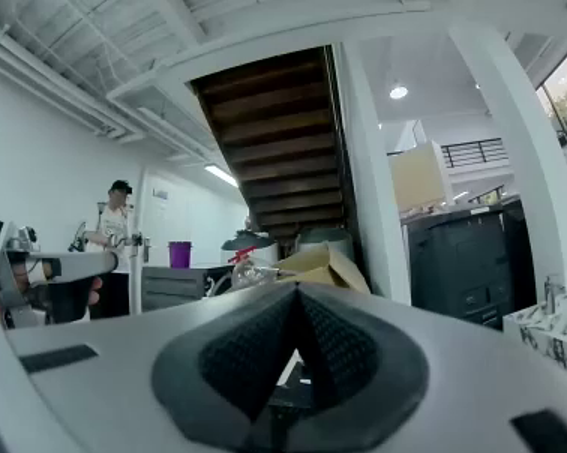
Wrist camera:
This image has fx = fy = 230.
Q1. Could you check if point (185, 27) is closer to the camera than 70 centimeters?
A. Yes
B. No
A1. B. No

